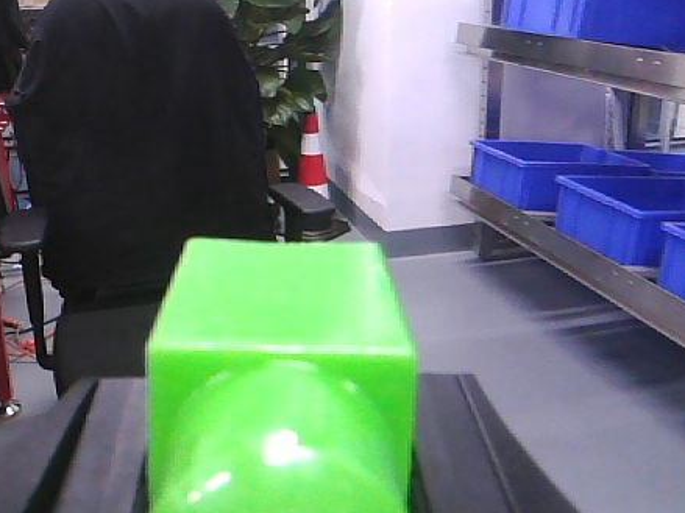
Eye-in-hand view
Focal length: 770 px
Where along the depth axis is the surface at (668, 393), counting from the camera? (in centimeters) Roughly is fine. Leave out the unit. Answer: 216
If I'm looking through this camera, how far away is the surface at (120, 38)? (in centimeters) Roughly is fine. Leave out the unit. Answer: 161
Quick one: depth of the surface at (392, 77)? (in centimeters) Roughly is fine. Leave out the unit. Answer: 266
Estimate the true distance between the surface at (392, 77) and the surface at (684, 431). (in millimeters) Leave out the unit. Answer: 1366
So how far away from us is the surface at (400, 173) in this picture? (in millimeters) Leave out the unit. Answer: 2793
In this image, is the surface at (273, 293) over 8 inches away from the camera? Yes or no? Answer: no
